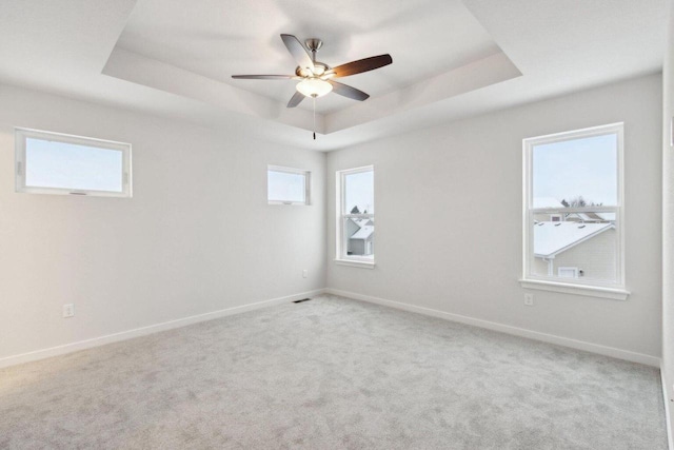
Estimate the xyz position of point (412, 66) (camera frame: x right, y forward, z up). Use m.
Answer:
(0.72, 3.12, 1.51)

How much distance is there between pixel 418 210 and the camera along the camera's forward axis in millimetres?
4340

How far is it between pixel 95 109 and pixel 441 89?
138 inches

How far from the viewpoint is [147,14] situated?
2.30 m

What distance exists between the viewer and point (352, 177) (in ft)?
17.6

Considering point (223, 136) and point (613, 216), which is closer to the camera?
point (613, 216)

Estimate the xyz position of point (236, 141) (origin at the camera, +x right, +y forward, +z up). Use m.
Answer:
(-1.37, 4.44, 1.13)

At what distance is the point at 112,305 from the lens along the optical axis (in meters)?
3.41

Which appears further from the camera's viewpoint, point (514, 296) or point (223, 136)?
point (223, 136)

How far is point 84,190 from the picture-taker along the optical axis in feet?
10.8

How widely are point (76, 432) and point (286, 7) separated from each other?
2.95m

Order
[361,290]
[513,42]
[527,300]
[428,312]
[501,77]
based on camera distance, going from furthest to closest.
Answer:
1. [361,290]
2. [428,312]
3. [527,300]
4. [501,77]
5. [513,42]

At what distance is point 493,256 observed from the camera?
365cm

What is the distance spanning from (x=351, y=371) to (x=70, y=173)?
3.28 m

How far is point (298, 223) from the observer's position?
5.20m

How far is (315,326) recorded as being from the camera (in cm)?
380

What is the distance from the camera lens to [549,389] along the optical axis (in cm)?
234

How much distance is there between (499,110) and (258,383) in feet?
11.7

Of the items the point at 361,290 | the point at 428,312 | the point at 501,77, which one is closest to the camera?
the point at 501,77

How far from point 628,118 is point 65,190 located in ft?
17.1

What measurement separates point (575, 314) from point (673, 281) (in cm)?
145

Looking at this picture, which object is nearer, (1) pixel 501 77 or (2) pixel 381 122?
(1) pixel 501 77

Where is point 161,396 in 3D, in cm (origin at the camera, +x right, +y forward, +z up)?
(-122, 228, -119)
